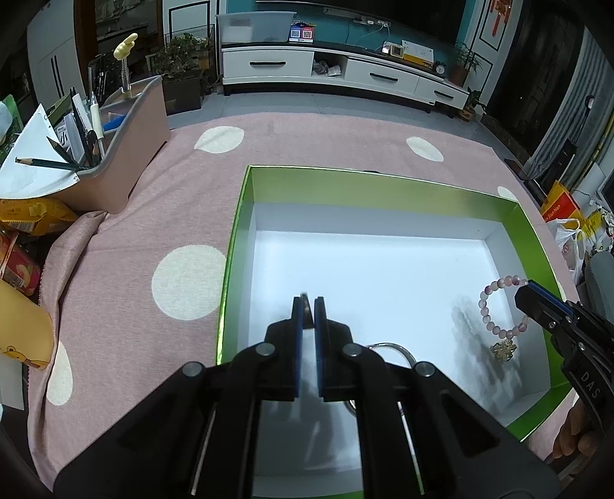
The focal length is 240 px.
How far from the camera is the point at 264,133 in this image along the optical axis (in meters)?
0.298

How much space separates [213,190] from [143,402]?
8.64 inches

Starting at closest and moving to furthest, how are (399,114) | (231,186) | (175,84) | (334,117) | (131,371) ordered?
(131,371) < (231,186) < (334,117) < (175,84) < (399,114)

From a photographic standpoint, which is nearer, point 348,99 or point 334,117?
point 334,117

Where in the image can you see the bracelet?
(495, 303)

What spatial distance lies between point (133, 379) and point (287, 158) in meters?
0.279

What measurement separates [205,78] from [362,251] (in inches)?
66.17

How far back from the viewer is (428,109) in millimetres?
1600

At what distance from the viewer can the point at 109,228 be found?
0.190m

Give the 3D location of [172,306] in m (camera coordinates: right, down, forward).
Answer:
(-0.106, 0.050, 0.160)

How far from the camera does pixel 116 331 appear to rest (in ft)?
0.451

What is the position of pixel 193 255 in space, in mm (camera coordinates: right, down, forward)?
(-98, 11, 187)

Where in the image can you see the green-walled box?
[245, 215]

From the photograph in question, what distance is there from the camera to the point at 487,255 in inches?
8.72

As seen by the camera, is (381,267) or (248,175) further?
(381,267)

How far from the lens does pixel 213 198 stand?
0.741 ft

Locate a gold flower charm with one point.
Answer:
[503,350]

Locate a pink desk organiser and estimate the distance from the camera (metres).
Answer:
(126, 154), 0.193 metres

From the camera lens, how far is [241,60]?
44.72 inches

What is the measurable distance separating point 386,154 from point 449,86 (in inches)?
76.84

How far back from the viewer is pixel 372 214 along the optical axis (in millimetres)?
191
